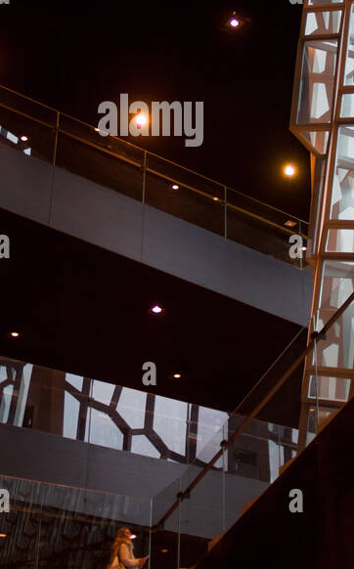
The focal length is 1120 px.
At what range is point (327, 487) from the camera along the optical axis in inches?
313

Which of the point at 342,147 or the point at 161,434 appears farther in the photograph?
the point at 161,434

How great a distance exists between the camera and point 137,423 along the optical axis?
2025cm

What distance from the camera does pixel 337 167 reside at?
15293mm

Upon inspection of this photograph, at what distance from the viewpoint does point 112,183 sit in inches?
676

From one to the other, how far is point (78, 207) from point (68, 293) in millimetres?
2073

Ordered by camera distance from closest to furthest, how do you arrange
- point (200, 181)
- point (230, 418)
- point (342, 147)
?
point (230, 418)
point (342, 147)
point (200, 181)

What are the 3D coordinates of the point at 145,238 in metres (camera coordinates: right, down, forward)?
(-0.49, -0.71, 17.15)

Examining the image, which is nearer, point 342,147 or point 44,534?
point 44,534

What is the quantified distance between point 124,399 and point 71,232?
4917 millimetres

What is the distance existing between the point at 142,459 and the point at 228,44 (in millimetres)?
7229

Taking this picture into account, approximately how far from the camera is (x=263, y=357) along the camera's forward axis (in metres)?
20.0

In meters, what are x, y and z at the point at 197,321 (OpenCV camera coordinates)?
(0.33, 0.60, 18.73)

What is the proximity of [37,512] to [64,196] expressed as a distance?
5.24m

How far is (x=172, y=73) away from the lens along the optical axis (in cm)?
1909

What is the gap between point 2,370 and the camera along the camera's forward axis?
17474mm

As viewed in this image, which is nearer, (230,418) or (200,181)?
(230,418)

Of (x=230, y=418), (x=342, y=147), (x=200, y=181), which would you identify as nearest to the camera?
(x=230, y=418)

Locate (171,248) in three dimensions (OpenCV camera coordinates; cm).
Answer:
(-8, -56, 1740)

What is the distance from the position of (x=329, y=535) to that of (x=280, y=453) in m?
2.30

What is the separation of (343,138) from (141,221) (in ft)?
11.6

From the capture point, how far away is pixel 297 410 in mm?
9509

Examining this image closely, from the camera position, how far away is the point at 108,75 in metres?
19.3
